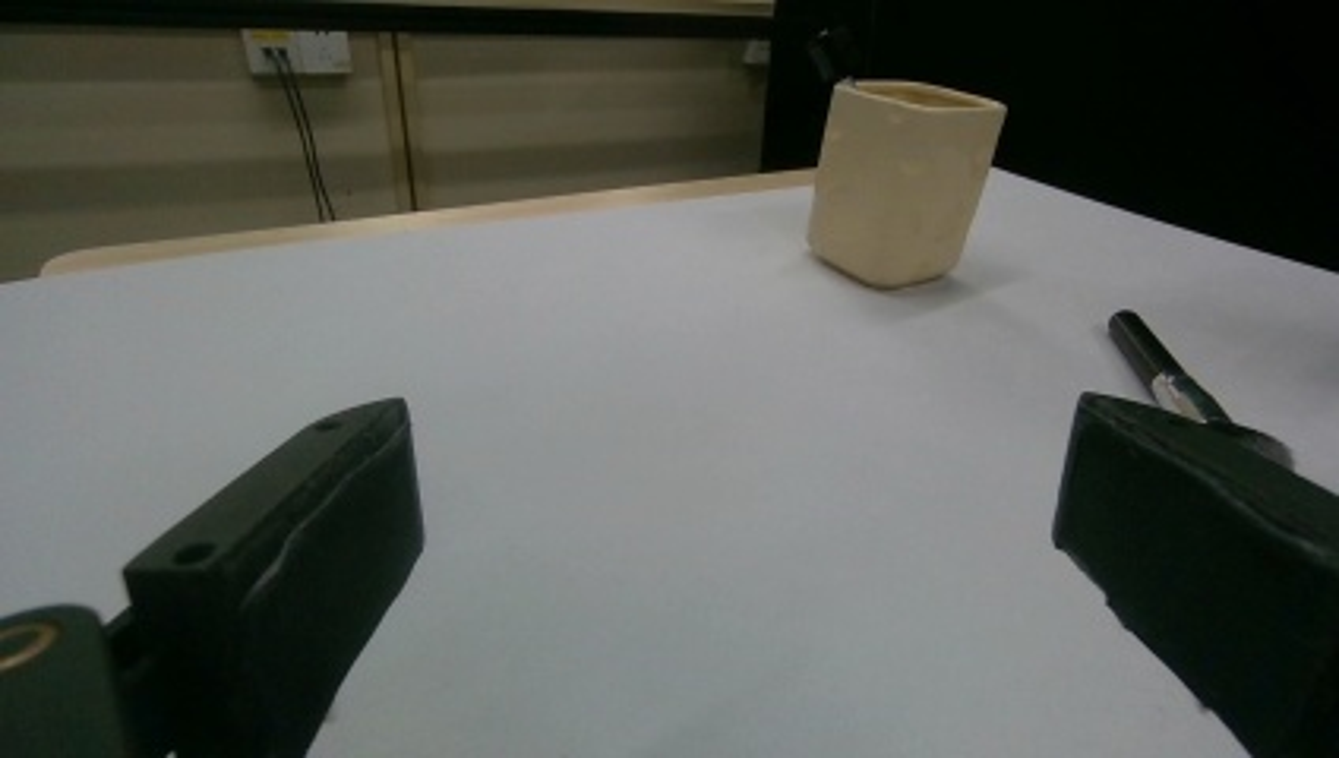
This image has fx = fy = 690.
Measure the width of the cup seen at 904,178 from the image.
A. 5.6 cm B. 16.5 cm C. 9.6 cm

C

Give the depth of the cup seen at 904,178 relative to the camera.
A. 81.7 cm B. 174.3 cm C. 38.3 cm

C

